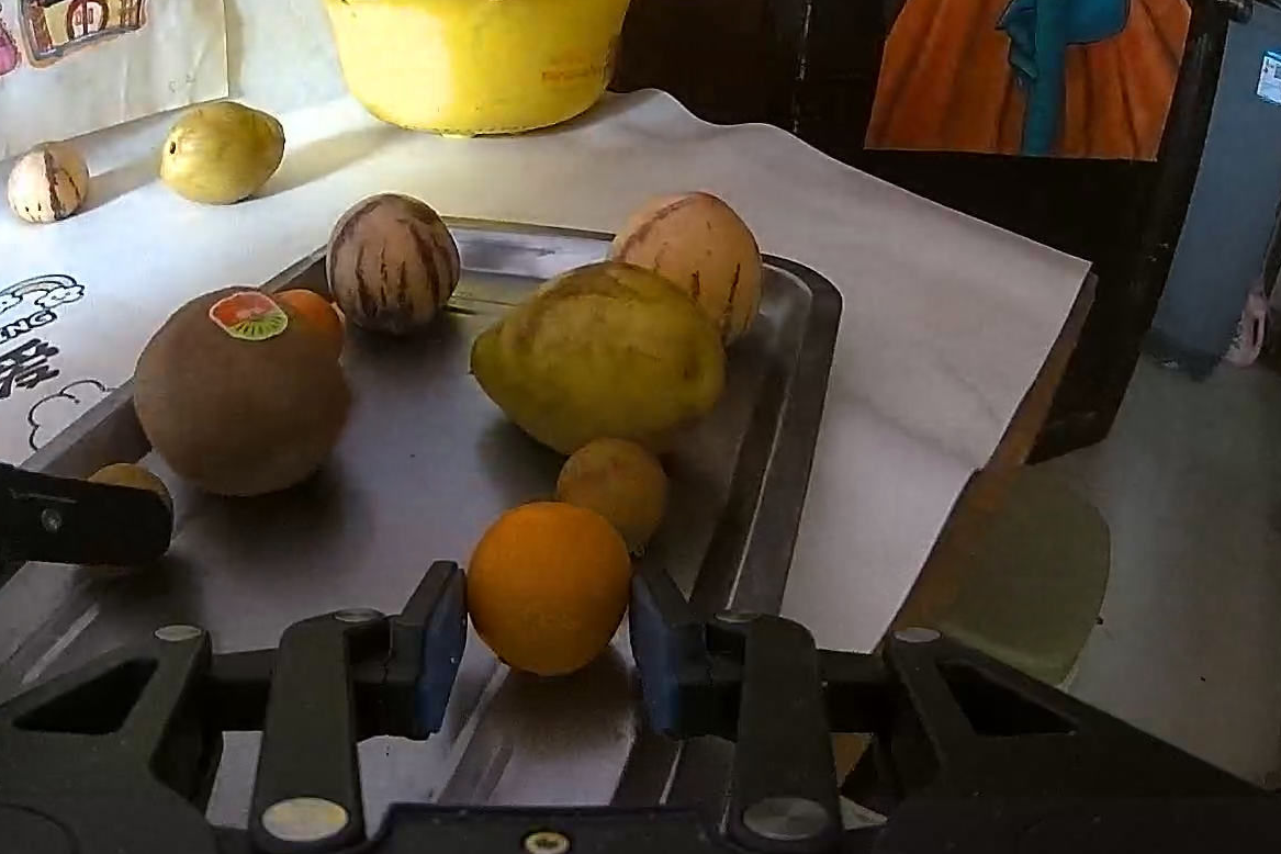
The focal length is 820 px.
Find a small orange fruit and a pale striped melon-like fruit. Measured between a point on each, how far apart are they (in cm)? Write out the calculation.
Small orange fruit: pixel (547, 577), depth ~ 13.0 cm
Pale striped melon-like fruit: pixel (394, 256), depth ~ 26.9 cm
Offset in the image plane ~ 9.0 cm
Depth offset = 26.9 - 13.0 = 13.9 cm
Total distance = sqrt(offset in the image plane**2 + depth offset**2) = sqrt(9.0**2 + 13.9**2) = 16.6 cm
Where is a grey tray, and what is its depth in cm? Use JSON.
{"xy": [430, 463], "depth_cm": 22.7}
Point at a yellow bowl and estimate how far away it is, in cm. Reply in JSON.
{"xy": [437, 57], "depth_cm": 41.5}
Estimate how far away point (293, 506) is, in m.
0.213
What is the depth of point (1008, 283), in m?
0.339
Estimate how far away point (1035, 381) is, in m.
0.274
